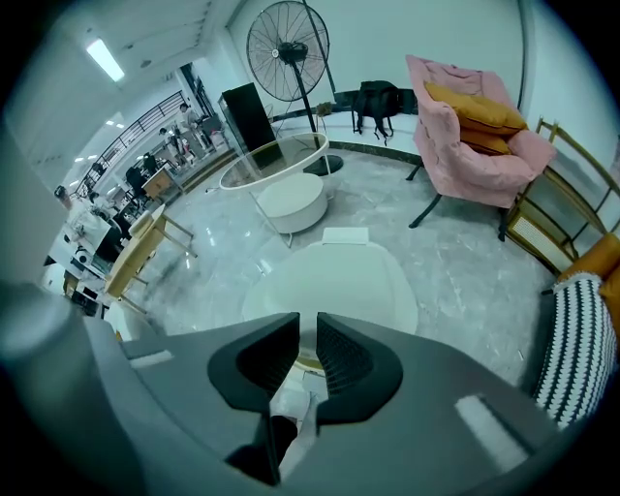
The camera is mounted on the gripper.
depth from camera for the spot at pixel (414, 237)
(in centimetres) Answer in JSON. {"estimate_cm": 68.1}
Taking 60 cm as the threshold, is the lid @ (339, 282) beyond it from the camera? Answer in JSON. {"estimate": false}
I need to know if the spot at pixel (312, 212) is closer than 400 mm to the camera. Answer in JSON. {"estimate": false}
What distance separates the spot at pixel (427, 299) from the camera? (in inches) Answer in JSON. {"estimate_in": 19.6}
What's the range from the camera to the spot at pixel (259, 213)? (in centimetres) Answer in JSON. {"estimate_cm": 118.0}
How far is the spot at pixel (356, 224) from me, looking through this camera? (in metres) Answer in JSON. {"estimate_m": 0.839}
